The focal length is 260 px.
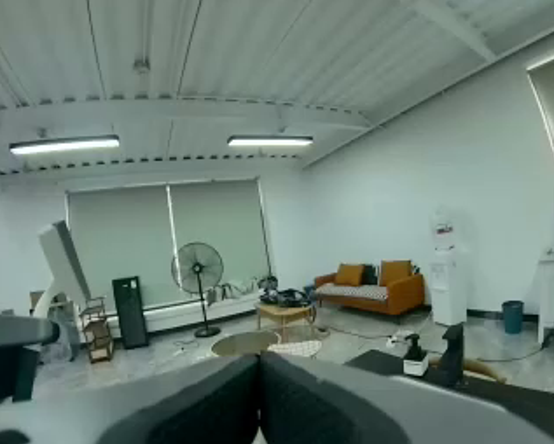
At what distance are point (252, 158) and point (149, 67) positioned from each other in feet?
9.997

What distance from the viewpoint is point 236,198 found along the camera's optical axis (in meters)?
4.771

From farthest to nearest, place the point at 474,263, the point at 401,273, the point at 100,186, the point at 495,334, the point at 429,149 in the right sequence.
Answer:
the point at 100,186, the point at 401,273, the point at 429,149, the point at 474,263, the point at 495,334

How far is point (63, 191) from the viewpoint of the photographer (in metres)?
3.473

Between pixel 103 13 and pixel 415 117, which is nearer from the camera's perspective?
pixel 103 13

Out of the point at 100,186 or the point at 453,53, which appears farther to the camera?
the point at 100,186

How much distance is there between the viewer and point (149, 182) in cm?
410.3

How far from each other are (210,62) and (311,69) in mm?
968

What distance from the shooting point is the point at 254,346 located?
7.102ft

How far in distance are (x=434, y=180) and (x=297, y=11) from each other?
243.6cm

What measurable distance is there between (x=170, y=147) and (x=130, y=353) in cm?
296.2

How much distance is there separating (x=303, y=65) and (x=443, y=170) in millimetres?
2000

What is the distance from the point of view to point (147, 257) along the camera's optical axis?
3960 millimetres

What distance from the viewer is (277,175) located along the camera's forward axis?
5070mm

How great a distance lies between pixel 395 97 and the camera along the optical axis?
306.2cm

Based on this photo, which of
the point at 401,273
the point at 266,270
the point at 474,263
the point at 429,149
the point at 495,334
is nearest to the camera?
the point at 495,334

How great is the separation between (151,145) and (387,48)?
10.406 feet

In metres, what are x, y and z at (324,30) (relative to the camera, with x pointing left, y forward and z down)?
(-0.390, 1.824, -1.516)

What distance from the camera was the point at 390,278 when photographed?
349.3 cm

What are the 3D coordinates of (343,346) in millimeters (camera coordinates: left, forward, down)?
(-717, 2615, 1325)

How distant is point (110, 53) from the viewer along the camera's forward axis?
61.93 inches

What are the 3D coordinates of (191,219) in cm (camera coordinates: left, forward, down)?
(146.7, 437.0, -4.7)

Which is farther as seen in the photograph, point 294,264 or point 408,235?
point 294,264
